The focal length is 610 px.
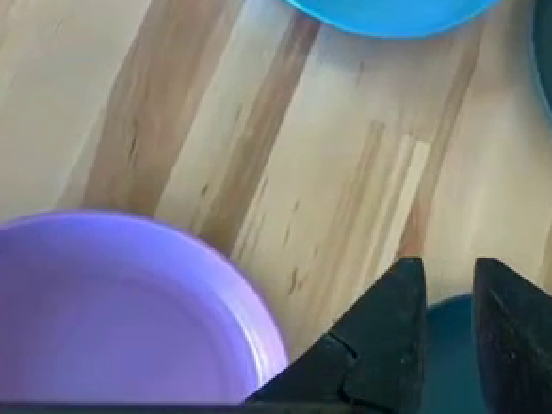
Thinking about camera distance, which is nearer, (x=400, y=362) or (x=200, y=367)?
(x=400, y=362)

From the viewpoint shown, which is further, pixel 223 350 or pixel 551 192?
pixel 551 192

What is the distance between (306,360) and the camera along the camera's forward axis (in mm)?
68

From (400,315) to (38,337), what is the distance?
279mm

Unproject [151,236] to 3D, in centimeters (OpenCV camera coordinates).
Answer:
(-5.8, 1.4, 31.4)

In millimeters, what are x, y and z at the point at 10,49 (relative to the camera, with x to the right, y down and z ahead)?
(-130, -79, 332)

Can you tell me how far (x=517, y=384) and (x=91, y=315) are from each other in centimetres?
27.9

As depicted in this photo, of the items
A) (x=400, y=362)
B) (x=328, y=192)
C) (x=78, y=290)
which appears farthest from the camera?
(x=328, y=192)

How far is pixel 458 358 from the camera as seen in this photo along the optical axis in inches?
13.63

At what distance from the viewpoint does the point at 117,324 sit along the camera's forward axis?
12.92 inches

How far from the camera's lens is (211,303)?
328 millimetres

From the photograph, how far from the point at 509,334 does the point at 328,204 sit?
27.4 centimetres

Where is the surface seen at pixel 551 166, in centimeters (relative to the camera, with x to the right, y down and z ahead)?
(17.8, -2.6, 37.2)

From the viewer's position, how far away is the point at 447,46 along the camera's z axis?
14.41 inches

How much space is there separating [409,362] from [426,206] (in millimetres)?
300

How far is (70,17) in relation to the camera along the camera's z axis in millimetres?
337

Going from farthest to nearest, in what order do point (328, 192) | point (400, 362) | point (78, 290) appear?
point (328, 192) > point (78, 290) > point (400, 362)

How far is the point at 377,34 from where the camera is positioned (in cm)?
33.0

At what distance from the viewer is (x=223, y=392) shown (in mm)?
332

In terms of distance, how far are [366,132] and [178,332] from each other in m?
0.150

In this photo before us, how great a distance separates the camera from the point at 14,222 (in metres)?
0.301

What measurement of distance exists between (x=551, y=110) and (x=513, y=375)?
1.041 feet

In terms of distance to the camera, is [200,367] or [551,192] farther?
[551,192]
